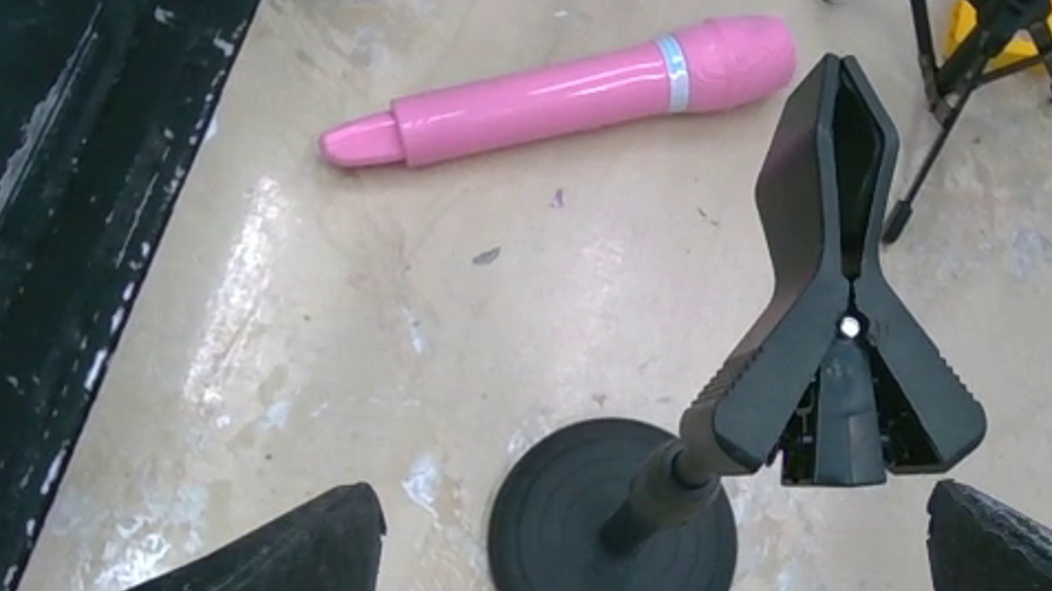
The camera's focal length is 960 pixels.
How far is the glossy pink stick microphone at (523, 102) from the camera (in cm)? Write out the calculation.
Actual size ≈ 23.4 cm
Endpoints: (320, 143), (793, 48)
Size in the image = sqrt((793 - 320)^2 + (143 - 48)^2) = 482 px
Distance = focal length * actual size / size in the image = 960 * 23.4 / 482 = 46.6 cm
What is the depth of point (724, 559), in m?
0.425
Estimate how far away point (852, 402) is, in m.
0.172
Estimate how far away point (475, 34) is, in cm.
49.1
